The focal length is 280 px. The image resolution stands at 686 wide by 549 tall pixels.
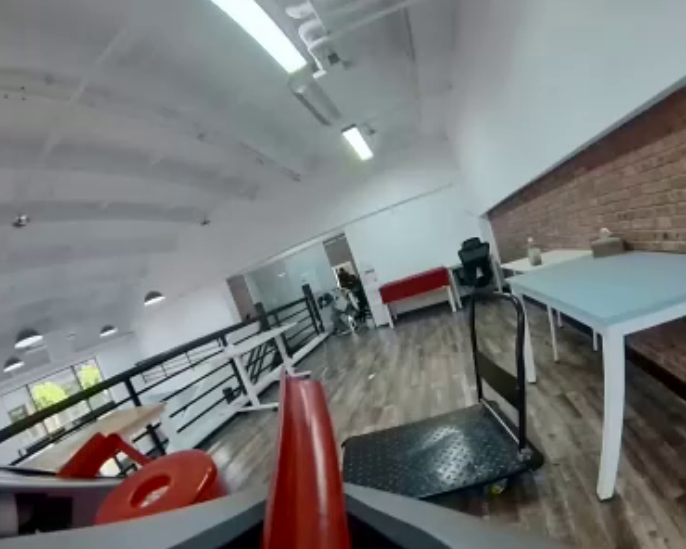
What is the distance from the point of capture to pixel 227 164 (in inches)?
115.73

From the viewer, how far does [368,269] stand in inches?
139.94

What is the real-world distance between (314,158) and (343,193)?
564 mm

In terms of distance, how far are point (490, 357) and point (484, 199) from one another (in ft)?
5.520

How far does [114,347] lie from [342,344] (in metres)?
3.649

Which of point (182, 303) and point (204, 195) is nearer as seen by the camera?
point (204, 195)

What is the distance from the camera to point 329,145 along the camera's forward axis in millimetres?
3221

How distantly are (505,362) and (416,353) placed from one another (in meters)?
0.734

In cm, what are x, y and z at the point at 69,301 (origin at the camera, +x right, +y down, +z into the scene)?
(-417.4, 12.7, 320.1)

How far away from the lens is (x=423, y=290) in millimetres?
2966

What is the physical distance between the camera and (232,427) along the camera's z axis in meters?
1.555

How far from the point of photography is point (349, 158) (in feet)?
11.826

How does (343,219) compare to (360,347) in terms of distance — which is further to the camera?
(343,219)

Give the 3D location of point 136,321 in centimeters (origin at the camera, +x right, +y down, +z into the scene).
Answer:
(-338.0, 60.1, 384.2)

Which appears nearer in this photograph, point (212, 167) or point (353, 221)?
point (212, 167)

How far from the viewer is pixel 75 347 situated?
2992 mm

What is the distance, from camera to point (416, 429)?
0.850 metres

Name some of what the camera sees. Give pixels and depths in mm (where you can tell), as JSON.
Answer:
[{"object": "cart", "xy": [440, 451], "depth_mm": 697}, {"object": "red stool", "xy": [156, 485]}]
